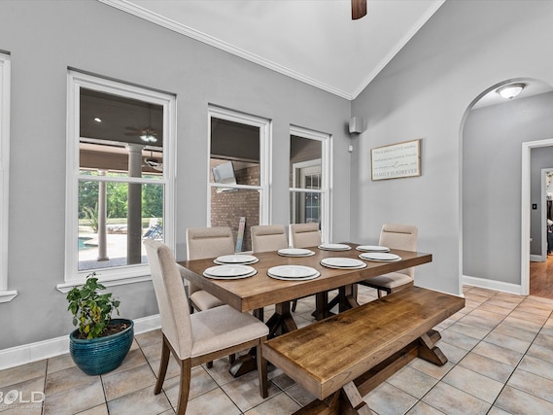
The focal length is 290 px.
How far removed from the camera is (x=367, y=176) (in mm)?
4466

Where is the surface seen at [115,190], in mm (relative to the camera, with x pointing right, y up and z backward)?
(-1527, 157, -2854)

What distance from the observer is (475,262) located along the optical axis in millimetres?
4278

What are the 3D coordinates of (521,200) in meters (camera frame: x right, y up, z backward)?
(3.32, 0.09, -3.81)

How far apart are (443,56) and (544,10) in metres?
0.97

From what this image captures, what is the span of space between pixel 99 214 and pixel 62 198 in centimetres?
33

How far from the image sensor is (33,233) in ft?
7.86

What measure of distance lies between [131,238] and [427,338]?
278 centimetres

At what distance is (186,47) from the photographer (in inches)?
122

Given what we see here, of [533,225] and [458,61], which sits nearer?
[458,61]

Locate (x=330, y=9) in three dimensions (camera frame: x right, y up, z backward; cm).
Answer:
(63, 227, -332)

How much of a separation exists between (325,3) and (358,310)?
3.24 metres

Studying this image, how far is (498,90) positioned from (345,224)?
2.68 m

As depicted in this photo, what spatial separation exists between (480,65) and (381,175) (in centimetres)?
172

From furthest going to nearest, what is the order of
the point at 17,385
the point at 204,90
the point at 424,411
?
1. the point at 204,90
2. the point at 17,385
3. the point at 424,411

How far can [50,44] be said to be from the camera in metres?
2.44

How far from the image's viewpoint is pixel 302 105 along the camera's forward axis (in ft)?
13.6

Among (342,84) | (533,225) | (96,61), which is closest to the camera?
(96,61)

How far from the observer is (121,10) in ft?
8.96

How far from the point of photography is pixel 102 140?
2791 mm

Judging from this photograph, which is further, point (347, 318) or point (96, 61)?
point (96, 61)

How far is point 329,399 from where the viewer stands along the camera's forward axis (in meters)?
1.58

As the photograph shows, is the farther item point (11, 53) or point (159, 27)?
point (159, 27)
